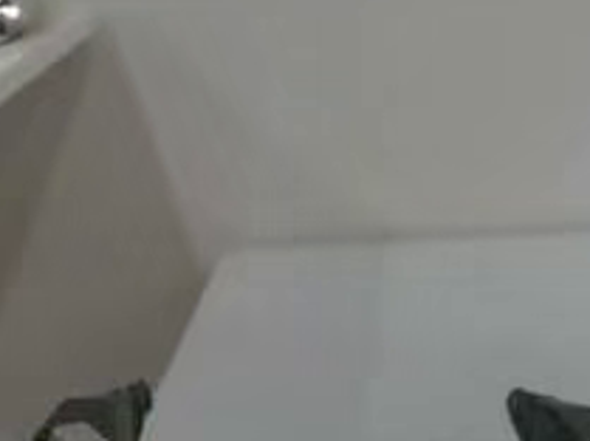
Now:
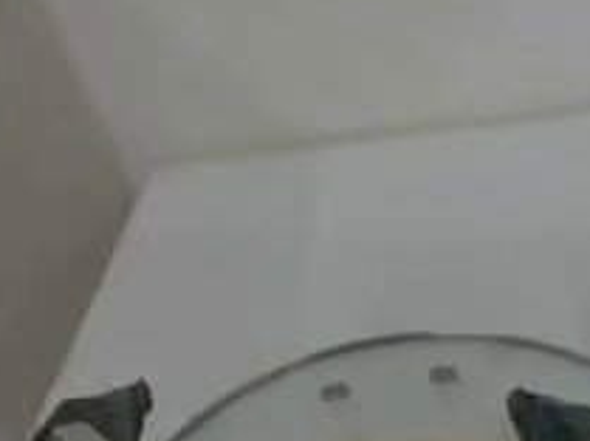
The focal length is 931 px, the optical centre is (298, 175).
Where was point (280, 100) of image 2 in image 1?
[356, 193]
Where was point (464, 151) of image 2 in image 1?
[537, 258]
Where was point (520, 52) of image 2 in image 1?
out of view
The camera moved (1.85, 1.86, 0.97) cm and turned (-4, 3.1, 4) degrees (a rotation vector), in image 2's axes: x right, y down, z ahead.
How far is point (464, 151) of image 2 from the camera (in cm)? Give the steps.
In image 1: (537, 258)
Lens distortion: small
Corrected for the turn = (537, 258) rotated by (4, -3.1, -4) degrees = (486, 177)
Disparity in y = 177 - 151 = 26 px
Pixels from centre = 177 - 175 = 2 px
Depth = (focal length * move down - pixels from centre * move ahead) / disparity = (931 * 1.86 - 2 * 0.97) / 26 = (1731.66 - 1.94) / 26 = 1729.72 / 26 = 66.5 cm
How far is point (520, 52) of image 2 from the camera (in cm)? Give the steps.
In image 1: out of view, so can't triangulate
Depth by eye: about 68.5 cm
